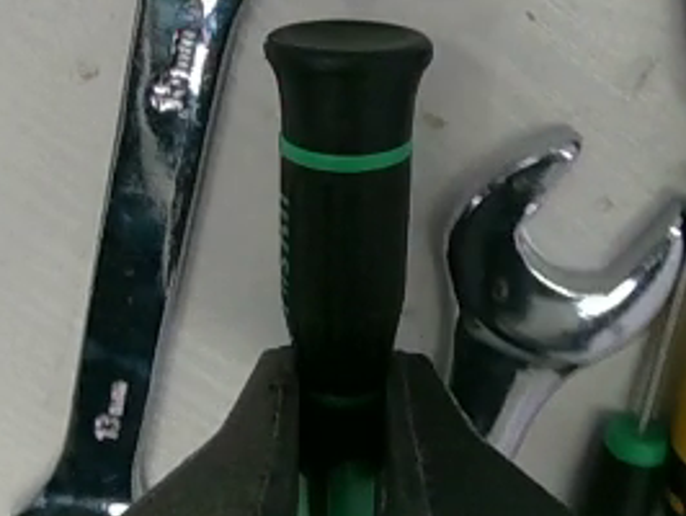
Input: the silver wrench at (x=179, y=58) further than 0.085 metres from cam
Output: yes
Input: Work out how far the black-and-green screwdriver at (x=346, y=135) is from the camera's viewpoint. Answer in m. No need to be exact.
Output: 0.12
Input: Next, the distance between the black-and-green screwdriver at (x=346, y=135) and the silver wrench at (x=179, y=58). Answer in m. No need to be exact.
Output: 0.03
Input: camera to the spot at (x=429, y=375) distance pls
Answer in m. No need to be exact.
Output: 0.13
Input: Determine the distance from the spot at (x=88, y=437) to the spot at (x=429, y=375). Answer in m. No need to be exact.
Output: 0.07
